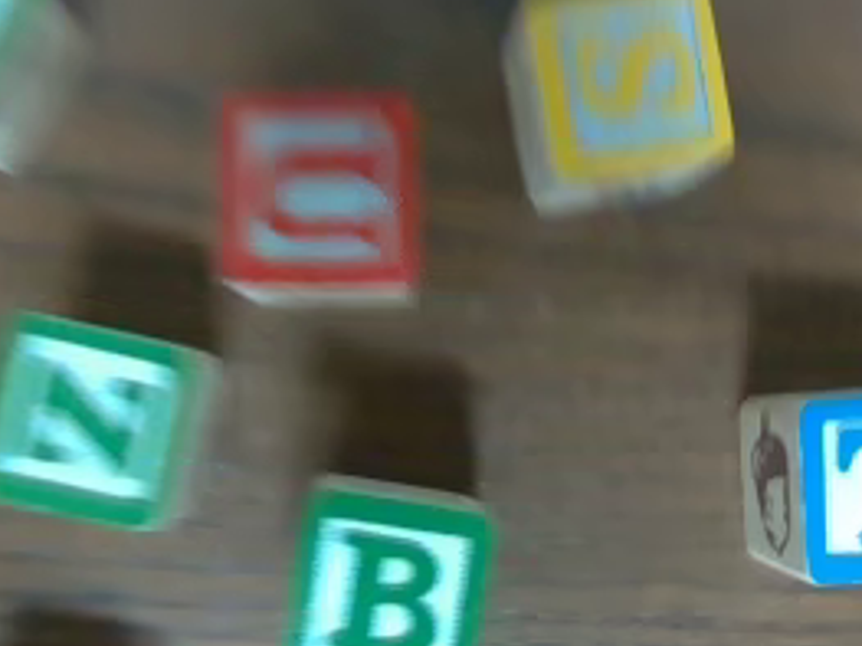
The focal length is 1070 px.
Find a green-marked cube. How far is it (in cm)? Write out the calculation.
Pixel: (401, 542)
Opposite edges: (300, 574), (485, 603)
Size in pixels = sqrt((485 - 300)^2 + (603 - 574)^2) = 187 px
Real size ≈ 3.0 cm
Depth = focal length * real size / size in pixels = 1070 * 3.0 / 187 = 17.2 cm
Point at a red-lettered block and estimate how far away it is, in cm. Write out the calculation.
Pixel: (319, 149)
Opposite edges: (319, 96), (319, 300)
Size in pixels = 300 - 96 = 204 px
Real size ≈ 3.2 cm
Depth = focal length * real size / size in pixels = 1070 * 3.2 / 204 = 16.8 cm
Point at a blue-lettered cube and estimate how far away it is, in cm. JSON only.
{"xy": [860, 460], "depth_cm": 17.4}
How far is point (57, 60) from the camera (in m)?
0.188
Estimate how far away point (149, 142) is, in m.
0.195
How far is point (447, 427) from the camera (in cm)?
20.0
